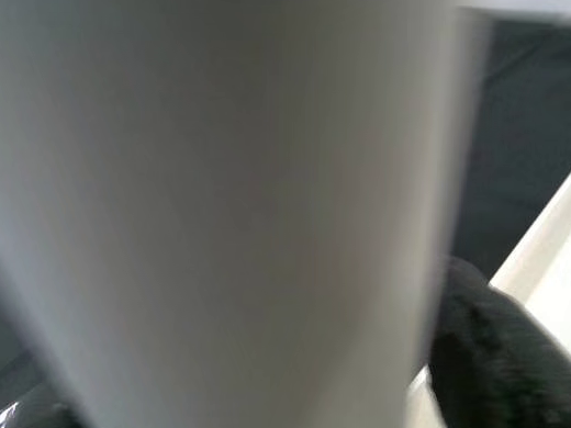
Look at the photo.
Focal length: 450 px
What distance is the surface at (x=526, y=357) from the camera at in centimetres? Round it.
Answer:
around 6 centimeters
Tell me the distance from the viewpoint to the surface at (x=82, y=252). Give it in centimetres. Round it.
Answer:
around 5 centimeters
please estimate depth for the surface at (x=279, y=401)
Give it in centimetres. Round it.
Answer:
around 6 centimeters
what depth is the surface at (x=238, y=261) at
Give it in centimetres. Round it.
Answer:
around 5 centimeters
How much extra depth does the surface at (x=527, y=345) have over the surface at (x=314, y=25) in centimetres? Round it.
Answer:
around 2 centimeters
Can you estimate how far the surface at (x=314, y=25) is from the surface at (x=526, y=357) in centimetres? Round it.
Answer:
around 5 centimeters
